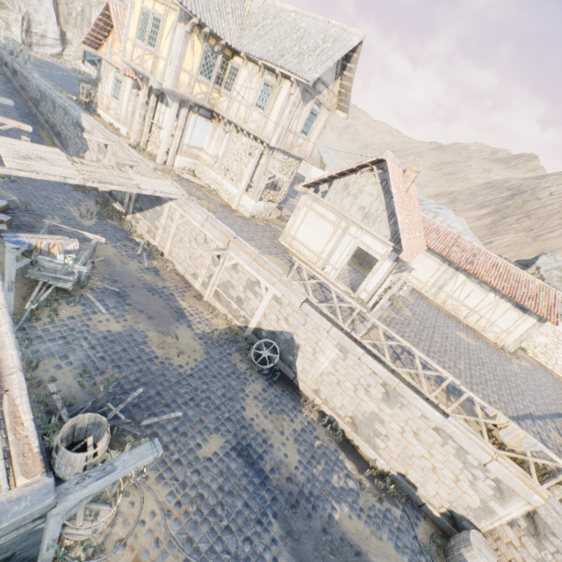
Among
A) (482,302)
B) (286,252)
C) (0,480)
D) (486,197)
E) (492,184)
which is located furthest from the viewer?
(492,184)

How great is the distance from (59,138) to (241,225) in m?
15.2

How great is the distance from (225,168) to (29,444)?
15613 millimetres

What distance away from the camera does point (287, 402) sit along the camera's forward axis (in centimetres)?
1084

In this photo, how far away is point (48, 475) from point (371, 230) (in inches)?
485

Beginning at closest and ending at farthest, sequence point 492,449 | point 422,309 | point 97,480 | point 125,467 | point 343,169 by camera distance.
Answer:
1. point 97,480
2. point 125,467
3. point 492,449
4. point 343,169
5. point 422,309

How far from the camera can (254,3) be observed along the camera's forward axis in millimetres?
14766

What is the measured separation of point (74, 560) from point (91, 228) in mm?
13113

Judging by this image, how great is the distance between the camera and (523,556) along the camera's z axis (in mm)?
8039

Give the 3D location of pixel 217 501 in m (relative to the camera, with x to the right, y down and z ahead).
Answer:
(-1.63, 5.64, 7.18)

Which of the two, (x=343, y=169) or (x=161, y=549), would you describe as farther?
(x=343, y=169)

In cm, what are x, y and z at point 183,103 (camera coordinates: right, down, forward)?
(-519, -943, 1490)

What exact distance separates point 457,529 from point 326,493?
4.82m

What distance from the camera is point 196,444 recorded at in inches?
317

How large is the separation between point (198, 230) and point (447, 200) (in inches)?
2941

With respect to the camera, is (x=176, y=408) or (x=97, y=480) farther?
(x=176, y=408)

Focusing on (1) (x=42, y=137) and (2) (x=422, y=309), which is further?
(1) (x=42, y=137)

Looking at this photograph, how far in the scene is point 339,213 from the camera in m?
13.3

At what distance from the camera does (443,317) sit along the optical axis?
18.0 m

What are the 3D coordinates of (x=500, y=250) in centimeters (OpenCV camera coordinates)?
(3552, -491, 4556)

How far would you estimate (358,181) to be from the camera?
12.5 metres

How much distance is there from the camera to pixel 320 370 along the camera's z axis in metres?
11.1

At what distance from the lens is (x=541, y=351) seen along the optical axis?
19812 mm
